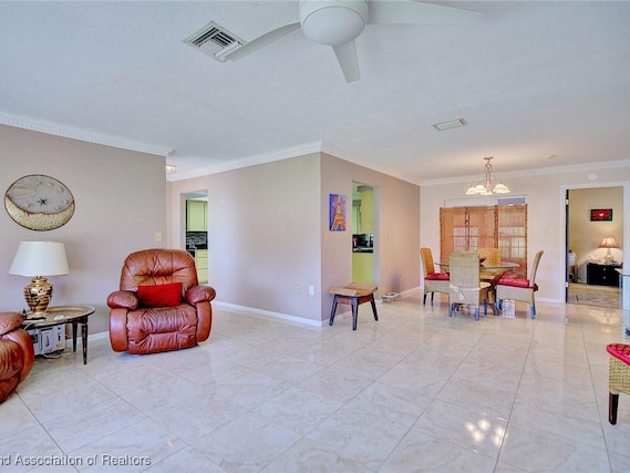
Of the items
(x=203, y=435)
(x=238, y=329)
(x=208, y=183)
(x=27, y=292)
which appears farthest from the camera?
(x=208, y=183)

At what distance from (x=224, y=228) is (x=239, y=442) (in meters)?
3.96

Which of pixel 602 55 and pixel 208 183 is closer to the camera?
pixel 602 55

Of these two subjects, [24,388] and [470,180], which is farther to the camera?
[470,180]

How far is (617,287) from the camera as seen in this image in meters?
7.63

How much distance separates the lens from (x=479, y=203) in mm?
6804

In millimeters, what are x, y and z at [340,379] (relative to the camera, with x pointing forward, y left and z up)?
(2820, -207, -1185)

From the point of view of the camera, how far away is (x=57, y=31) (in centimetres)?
193

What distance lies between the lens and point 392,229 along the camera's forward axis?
246 inches

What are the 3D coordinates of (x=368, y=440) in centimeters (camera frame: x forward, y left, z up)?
(199, -31, -119)

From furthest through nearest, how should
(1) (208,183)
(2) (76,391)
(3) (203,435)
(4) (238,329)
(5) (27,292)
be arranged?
(1) (208,183) → (4) (238,329) → (5) (27,292) → (2) (76,391) → (3) (203,435)

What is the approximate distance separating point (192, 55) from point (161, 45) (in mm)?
199

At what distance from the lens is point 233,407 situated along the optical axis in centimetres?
234

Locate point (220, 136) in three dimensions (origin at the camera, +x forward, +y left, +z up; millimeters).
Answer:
(4048, 1140, 1201)

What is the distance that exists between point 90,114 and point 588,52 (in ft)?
13.5

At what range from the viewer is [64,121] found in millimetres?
3396

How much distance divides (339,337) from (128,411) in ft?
7.59

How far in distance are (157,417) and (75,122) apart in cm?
305

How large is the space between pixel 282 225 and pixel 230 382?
2.50 m

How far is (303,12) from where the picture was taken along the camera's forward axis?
1.59m

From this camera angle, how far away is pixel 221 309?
5445mm

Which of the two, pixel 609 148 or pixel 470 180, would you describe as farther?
pixel 470 180

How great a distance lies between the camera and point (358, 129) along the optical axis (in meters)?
3.87
